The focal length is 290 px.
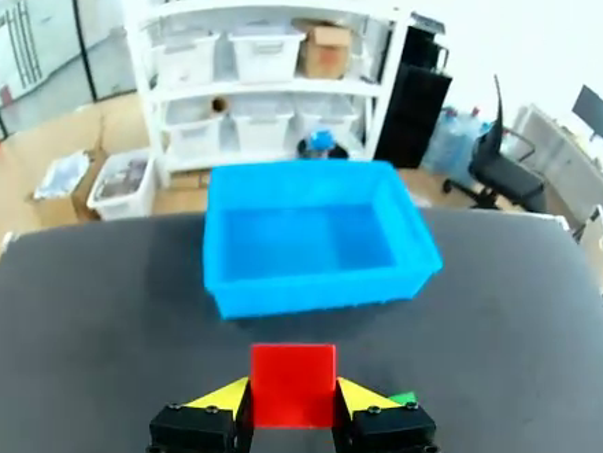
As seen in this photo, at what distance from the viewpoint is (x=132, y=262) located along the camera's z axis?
316mm

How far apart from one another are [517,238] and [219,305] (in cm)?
50.9

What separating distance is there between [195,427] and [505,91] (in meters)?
2.525

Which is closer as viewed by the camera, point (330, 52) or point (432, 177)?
point (330, 52)

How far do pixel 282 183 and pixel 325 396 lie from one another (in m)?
0.292

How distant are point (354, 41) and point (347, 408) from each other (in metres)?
1.847

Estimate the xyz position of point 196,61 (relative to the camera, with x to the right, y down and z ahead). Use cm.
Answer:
(-42.5, -71.5, 102.3)

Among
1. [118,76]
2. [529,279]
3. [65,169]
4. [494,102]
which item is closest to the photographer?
[529,279]

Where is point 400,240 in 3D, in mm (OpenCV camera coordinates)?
(121, 15, 339)

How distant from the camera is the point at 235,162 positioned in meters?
1.456

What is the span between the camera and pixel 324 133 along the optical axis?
4.477 feet

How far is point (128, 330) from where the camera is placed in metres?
0.257

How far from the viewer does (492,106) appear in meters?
1.743

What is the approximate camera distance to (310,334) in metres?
0.279

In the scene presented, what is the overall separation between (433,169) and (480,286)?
5.451ft

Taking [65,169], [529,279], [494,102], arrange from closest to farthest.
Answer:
[529,279], [65,169], [494,102]

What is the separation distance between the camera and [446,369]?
0.261 m

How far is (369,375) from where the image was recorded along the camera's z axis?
25.3cm

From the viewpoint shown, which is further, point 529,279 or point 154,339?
point 529,279

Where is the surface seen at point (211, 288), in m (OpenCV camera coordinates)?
(-0.075, 0.050, 0.228)

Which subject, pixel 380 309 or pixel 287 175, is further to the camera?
pixel 287 175

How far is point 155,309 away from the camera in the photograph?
0.914 feet

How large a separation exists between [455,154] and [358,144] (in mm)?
692
